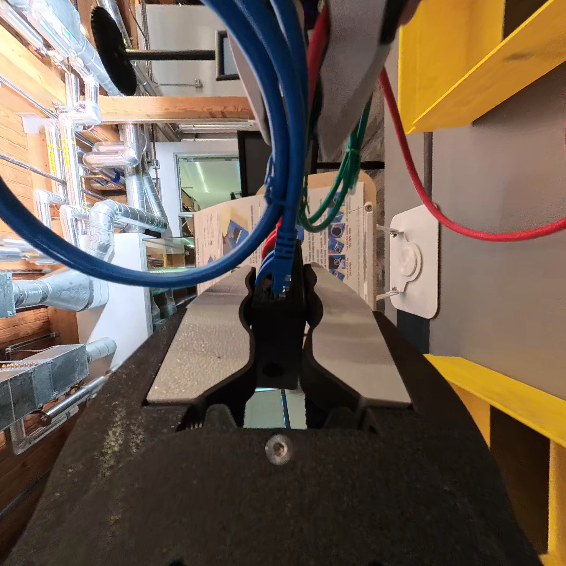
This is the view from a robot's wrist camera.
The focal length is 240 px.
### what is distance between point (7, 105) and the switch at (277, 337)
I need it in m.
3.85 m

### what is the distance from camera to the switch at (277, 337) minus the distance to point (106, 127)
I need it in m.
Close to -2.85 m.

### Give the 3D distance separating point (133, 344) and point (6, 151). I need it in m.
About 2.23 m apart.

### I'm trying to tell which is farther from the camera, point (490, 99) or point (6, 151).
Point (6, 151) is deeper.

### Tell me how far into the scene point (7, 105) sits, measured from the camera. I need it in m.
2.29 m.

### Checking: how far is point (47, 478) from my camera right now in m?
About 2.49 m from the camera.

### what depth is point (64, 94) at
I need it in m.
Looks like 2.32 m.

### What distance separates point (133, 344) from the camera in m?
Roughly 2.71 m.

